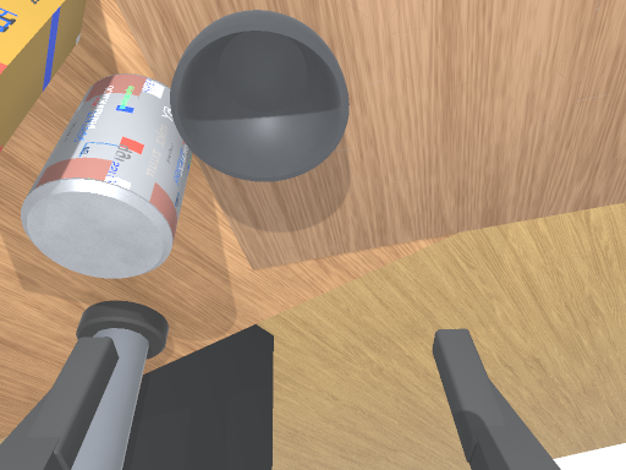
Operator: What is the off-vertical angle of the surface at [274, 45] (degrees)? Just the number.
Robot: 90
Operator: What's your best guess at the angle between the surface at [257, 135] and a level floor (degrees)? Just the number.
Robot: 58
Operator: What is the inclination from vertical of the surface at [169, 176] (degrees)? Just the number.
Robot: 0
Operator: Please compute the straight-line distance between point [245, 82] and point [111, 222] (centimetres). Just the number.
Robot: 12.3
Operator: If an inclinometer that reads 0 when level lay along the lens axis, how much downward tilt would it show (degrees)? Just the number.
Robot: 43
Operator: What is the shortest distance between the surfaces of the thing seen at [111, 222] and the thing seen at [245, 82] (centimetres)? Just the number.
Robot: 0.7
